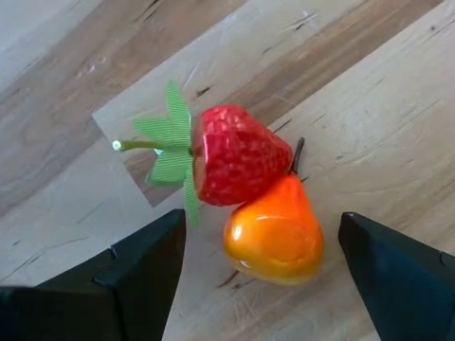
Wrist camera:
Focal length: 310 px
**side-to-side offset of the orange pear from fingertips
Give it in m. Format: JSON Use signs: + is right.**
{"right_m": 0.001}

**How far is the red strawberry displaced vertically from the end effector's aim, in the end effector frame in m? Format: JSON Use signs: + is up.**
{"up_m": 0.030}

**how far left-right is the red strawberry relative to the hand
Give it in m. Format: JSON Use signs: + is right.**
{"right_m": -0.008}

**camera to the red strawberry distance pls
Give it in m. Format: JSON**
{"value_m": 0.087}

